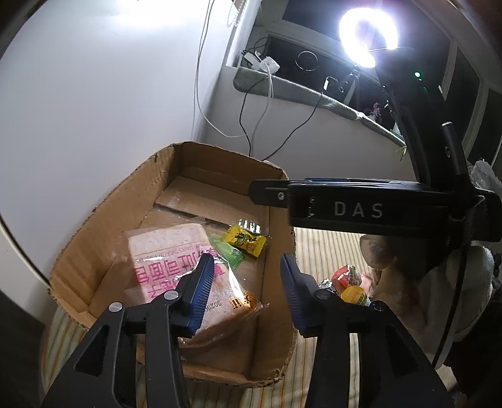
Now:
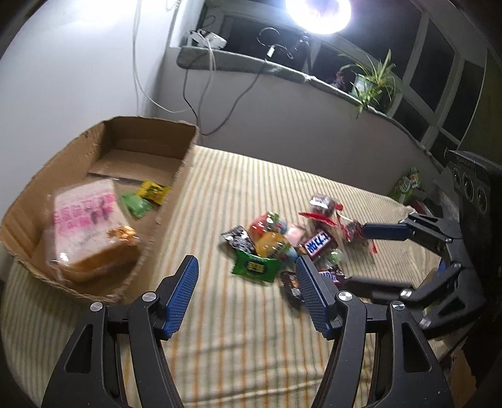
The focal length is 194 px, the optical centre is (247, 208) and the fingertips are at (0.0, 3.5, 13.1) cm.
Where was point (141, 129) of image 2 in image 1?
[213, 160]
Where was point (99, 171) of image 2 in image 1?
[169, 203]
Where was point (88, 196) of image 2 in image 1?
[178, 246]
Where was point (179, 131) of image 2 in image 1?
[261, 171]
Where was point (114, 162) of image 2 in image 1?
[185, 194]
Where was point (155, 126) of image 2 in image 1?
[230, 160]
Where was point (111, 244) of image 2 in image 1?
[232, 314]
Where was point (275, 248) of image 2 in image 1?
[358, 300]
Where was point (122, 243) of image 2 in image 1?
[244, 311]
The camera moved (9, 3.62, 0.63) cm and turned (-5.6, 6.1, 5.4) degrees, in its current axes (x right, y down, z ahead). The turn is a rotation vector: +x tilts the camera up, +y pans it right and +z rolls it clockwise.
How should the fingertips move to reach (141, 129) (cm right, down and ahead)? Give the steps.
In image 1: (213, 160)
Lens distortion: too large to triangulate
Depth ≈ 25.8 cm
Right of the camera ≈ -17.1 cm
Down from the camera ≈ -12.7 cm
Offset = (right, down, depth) - fingertips = (-17.1, -12.7, 25.8) - (0.0, 3.5, 13.1) = (-17.1, -16.2, 12.7) cm
Between the fingers? no
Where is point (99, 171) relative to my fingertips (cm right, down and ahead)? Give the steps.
In image 1: (169, 203)
Lens distortion: too large to triangulate
Depth ≈ 21.9 cm
Right of the camera ≈ -21.7 cm
Down from the camera ≈ -5.5 cm
Offset = (right, down, depth) - fingertips = (-21.7, -5.5, 21.9) - (0.0, 3.5, 13.1) = (-21.7, -9.0, 8.8) cm
Between the fingers? no
